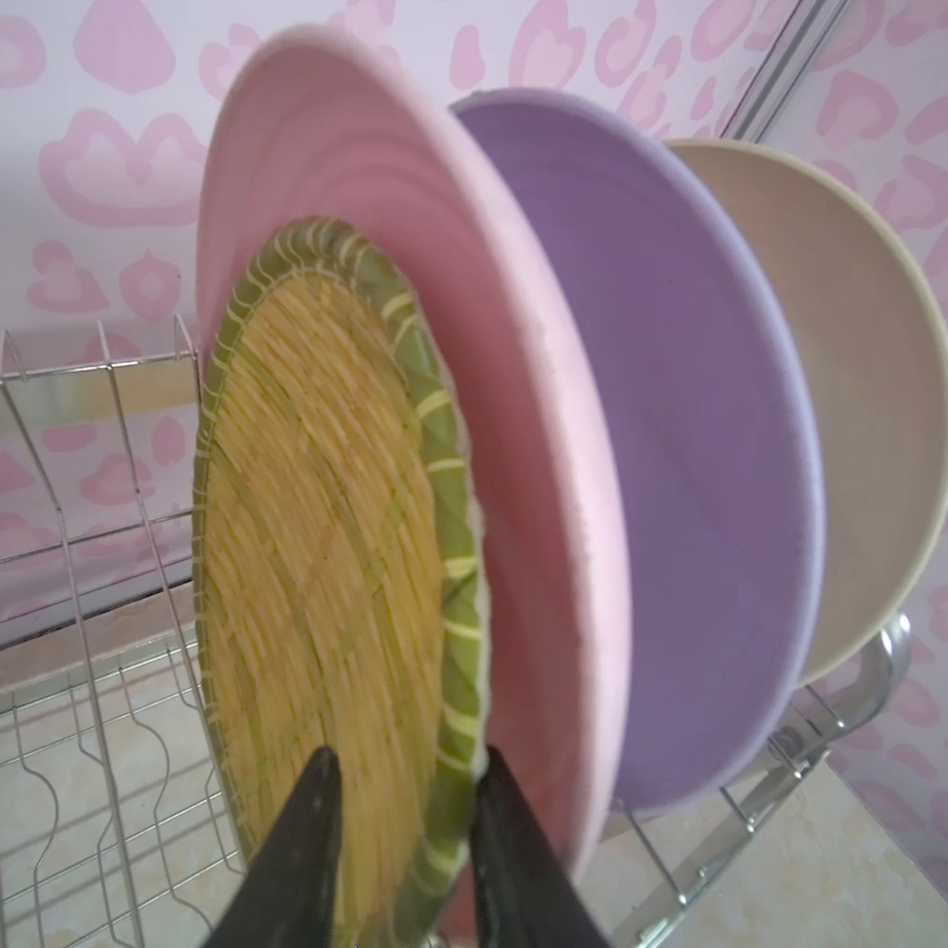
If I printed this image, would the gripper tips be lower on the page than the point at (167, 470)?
yes
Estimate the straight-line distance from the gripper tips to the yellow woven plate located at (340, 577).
49 millimeters
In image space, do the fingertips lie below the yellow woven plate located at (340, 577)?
yes
